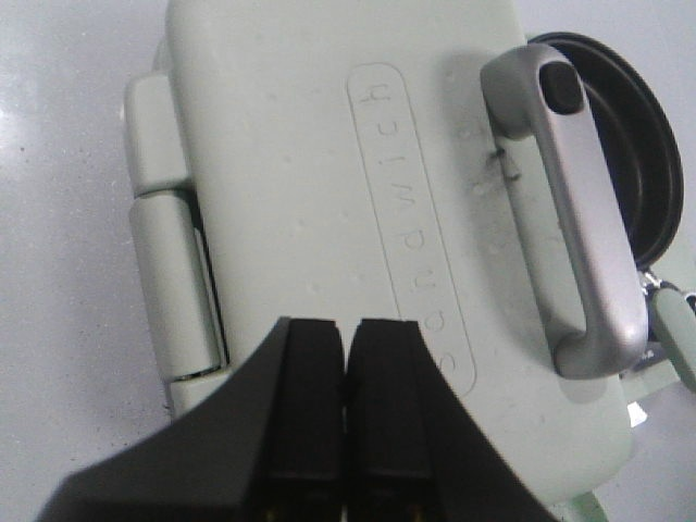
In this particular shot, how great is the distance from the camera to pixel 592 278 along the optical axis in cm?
20.1

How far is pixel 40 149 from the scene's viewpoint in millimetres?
279

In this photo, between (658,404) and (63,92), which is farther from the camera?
(658,404)

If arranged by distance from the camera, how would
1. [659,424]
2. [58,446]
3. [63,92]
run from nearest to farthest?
[58,446] < [63,92] < [659,424]

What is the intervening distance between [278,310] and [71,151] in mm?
160

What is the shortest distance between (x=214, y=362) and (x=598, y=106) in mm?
332

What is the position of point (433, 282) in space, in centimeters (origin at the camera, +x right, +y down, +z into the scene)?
(3.6, 1.9, 22.5)

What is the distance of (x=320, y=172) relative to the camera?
0.222 meters

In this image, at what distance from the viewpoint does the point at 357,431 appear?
0.267ft

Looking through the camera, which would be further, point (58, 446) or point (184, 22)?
point (58, 446)

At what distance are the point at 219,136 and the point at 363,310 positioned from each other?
0.092 meters

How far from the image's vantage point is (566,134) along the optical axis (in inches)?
8.19

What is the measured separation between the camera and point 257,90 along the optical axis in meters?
0.222

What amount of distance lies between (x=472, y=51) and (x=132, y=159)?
0.159 m

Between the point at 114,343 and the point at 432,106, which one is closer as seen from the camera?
the point at 432,106

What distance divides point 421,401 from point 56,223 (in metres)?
0.249

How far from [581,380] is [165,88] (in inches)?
8.51

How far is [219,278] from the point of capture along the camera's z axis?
0.216 meters

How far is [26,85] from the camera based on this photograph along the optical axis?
0.927 ft

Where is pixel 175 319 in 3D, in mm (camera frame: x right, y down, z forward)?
(-71, 34, 218)

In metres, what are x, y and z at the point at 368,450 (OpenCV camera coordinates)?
(0.003, 0.030, 0.076)

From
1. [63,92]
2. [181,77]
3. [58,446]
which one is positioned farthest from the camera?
[63,92]

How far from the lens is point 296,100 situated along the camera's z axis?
225 mm
